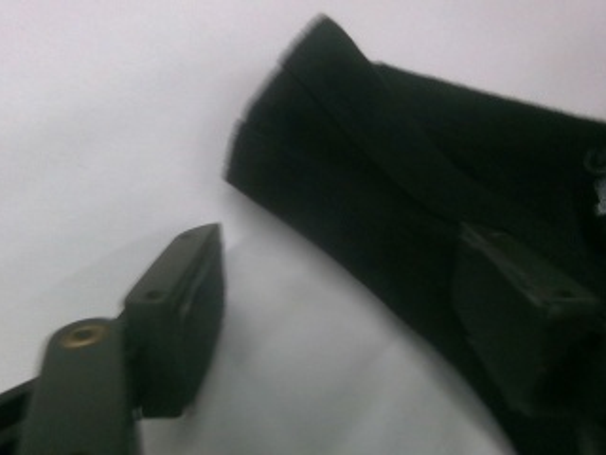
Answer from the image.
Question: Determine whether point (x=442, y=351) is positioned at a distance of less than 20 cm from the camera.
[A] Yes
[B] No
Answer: A

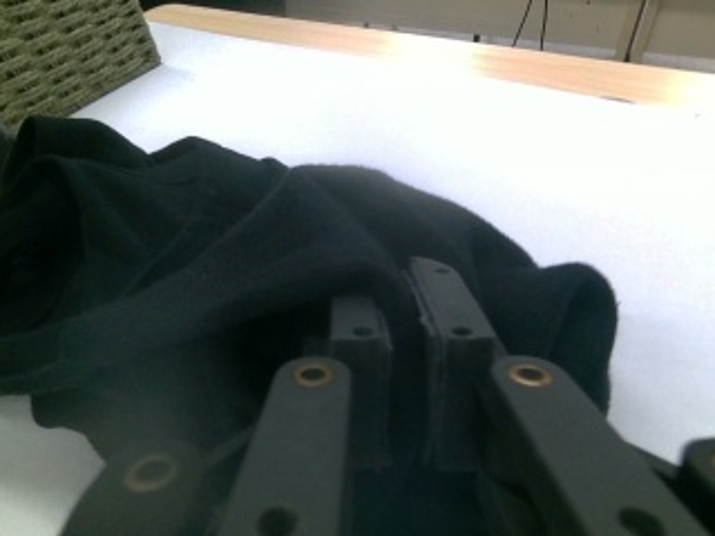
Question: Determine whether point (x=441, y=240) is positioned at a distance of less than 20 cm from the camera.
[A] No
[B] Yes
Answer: B

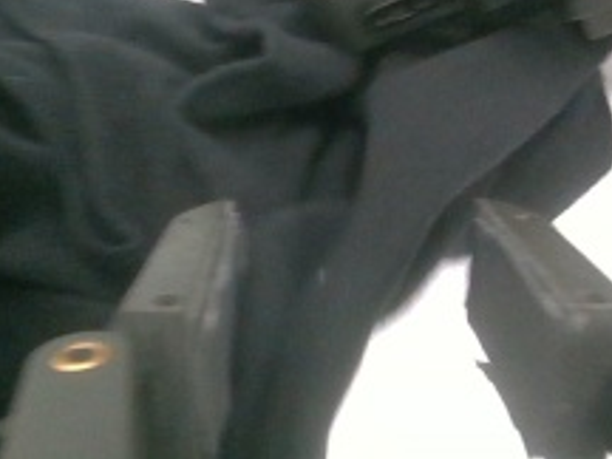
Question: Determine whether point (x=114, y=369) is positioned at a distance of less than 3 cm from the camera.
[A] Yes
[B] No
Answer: B

